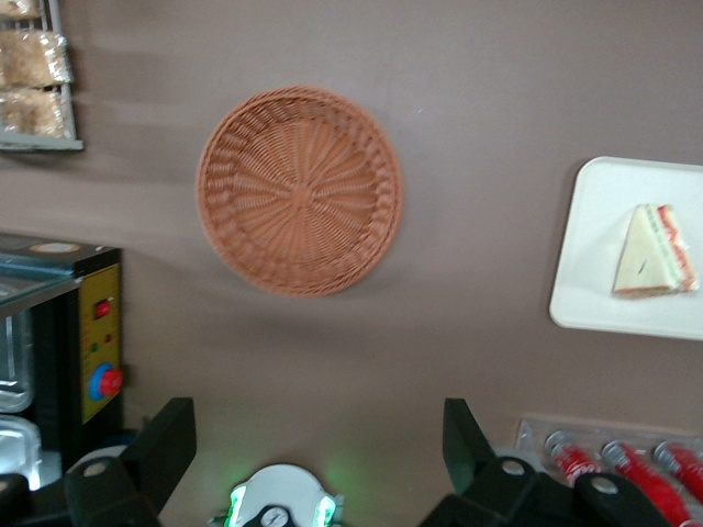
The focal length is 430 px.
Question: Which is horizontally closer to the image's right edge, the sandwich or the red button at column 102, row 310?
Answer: the sandwich

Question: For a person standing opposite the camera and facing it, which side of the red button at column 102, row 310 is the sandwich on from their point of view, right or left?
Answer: left

